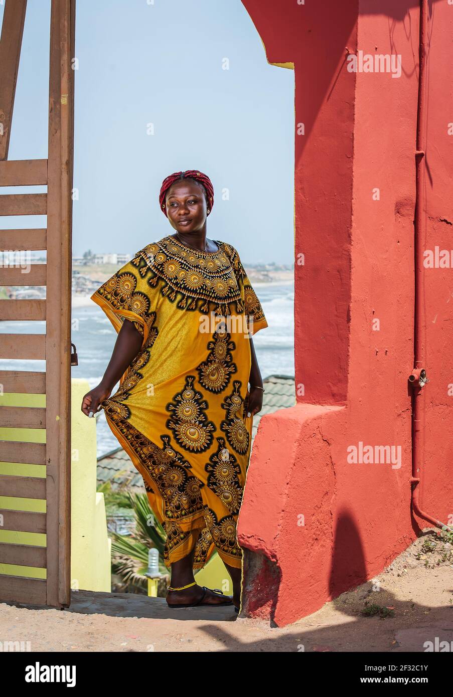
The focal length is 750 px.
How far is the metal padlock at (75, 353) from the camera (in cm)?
412.5
